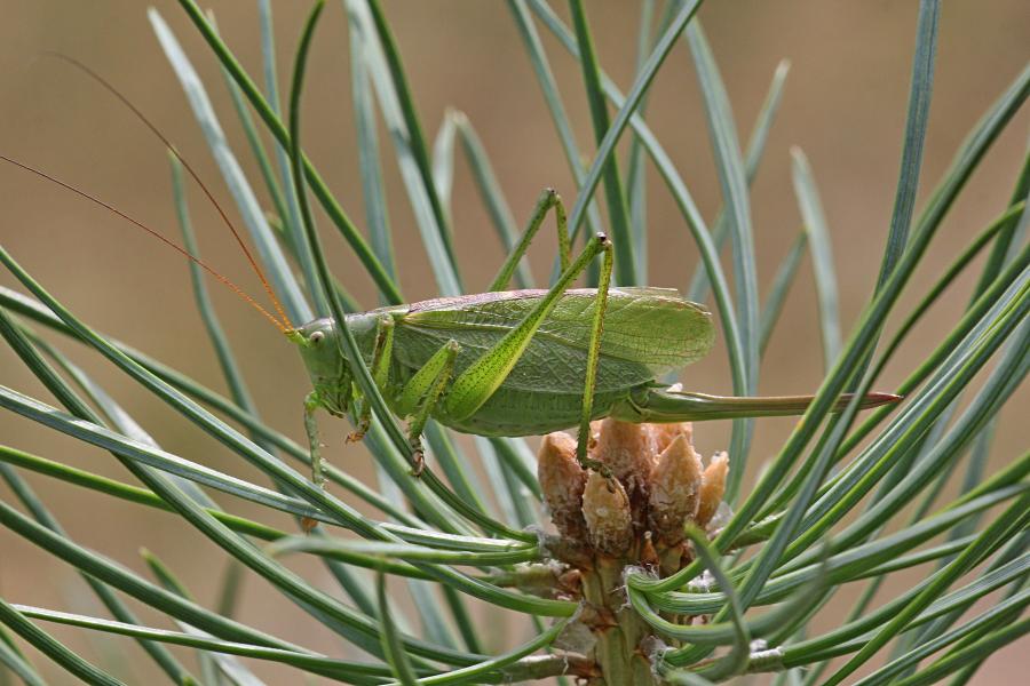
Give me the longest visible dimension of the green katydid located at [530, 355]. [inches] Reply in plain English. End to end, the green katydid located at [530, 355] spans about 2.0in.
